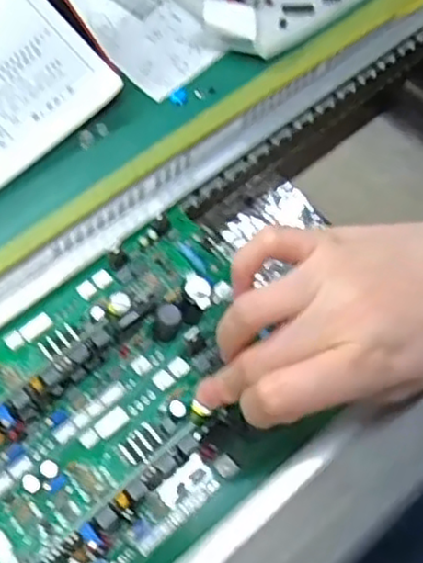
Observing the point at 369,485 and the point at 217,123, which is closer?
the point at 369,485

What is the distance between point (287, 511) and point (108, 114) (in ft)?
0.746

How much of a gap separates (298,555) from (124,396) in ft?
0.338

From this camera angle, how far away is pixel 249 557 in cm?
31.6

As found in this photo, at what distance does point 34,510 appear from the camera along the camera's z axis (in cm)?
31.2

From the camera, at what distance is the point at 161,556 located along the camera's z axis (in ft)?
1.023

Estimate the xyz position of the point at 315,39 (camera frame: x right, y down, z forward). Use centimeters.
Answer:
(6.3, -14.8, 41.7)

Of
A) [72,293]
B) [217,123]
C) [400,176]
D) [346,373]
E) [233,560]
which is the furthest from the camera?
[400,176]

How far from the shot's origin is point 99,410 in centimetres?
32.9

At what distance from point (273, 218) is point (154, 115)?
14.2 cm

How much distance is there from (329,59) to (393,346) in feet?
0.727

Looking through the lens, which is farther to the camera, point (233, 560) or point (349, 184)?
point (349, 184)

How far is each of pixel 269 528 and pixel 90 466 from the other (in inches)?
3.31

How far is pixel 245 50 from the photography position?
403mm

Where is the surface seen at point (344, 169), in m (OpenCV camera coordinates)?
(0.100, -0.087, 0.537)

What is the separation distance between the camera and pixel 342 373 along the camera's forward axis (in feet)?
0.874

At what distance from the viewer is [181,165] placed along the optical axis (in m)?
0.379

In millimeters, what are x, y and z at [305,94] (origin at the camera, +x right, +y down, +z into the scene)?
(56, -114, 416)

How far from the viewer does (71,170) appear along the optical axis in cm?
36.8

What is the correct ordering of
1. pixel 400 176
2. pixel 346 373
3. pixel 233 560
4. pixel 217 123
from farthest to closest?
pixel 400 176 > pixel 217 123 > pixel 233 560 > pixel 346 373

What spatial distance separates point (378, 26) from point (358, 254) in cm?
21.7

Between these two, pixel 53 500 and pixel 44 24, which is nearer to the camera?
pixel 53 500

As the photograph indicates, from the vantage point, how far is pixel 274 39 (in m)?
0.403
